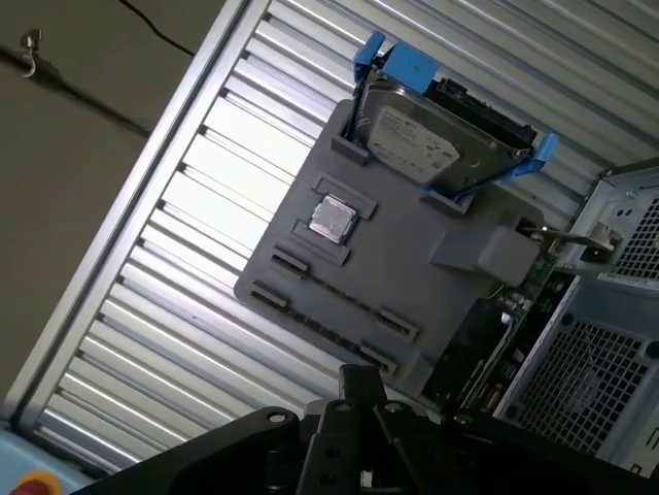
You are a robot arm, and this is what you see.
(1) Estimate the camera's range to the ram seen at <345, 294>.
Options: 368 millimetres | 181 millimetres
Solution: 368 millimetres
(2) Could you estimate how far the chip seen at <332, 219> is from the camera?
Options: 164 millimetres | 356 millimetres | 76 millimetres | 772 millimetres
Solution: 356 millimetres
(3) Which sits in front relative to the camera, point <391, 314> or point <32, 212>?
Options: point <32, 212> | point <391, 314>
Solution: point <391, 314>
(4) does the camera sit more than 300 millimetres from point <289, 375>
Options: Yes | No
Solution: Yes
